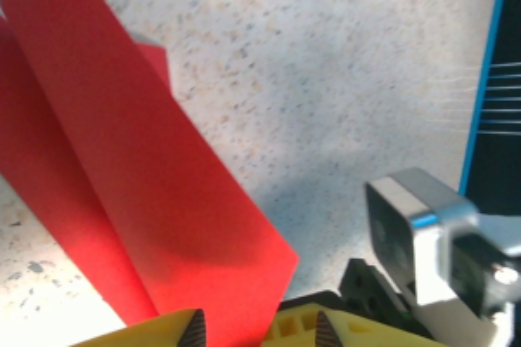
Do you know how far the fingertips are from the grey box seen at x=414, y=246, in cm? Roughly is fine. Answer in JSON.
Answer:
{"result_cm": 6}
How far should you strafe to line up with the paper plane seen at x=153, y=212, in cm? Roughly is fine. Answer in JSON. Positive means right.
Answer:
{"right_cm": -4}
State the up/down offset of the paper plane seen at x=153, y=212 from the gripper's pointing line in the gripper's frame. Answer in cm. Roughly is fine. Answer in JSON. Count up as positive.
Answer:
{"up_cm": 2}
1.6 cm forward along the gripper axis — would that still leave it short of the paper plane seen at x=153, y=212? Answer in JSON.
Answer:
{"result": true}
